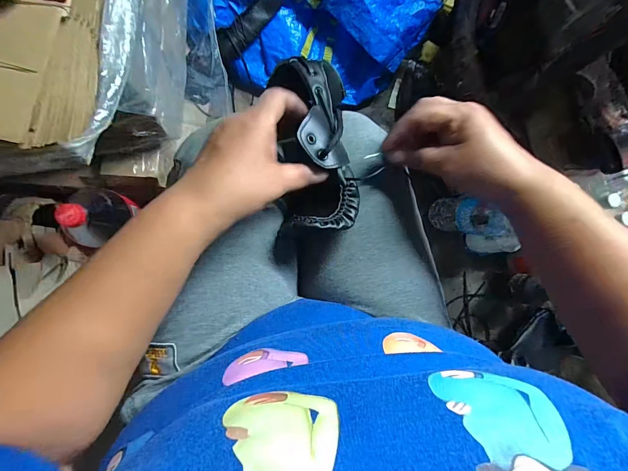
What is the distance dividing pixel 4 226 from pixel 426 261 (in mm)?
557

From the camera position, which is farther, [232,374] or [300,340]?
[300,340]

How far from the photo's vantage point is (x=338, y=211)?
310 millimetres

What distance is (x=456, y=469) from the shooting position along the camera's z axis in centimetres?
12.9

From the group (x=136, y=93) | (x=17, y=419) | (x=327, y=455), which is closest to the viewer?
(x=327, y=455)

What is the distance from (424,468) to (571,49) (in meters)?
0.485

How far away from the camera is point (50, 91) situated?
0.950 feet

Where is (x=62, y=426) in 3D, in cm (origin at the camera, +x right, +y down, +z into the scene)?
(-14.2, 10.8, 18.6)

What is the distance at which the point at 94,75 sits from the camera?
0.325 m

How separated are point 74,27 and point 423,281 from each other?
0.410 m

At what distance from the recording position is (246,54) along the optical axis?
2.390ft

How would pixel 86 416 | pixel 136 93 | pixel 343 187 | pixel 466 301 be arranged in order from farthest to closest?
pixel 466 301, pixel 136 93, pixel 343 187, pixel 86 416

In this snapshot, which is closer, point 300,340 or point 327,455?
point 327,455

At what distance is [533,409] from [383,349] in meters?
0.085

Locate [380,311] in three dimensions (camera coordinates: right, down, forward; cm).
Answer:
(6.6, 7.5, 32.3)

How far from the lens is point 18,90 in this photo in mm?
277

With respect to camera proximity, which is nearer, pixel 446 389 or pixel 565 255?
pixel 446 389

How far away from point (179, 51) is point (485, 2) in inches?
19.40

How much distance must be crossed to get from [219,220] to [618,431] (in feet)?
0.787

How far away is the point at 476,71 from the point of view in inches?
20.81

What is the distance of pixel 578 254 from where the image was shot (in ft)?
0.827

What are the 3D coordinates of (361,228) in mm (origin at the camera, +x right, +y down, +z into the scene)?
(47, -7, 327)

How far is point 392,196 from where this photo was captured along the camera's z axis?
0.332m
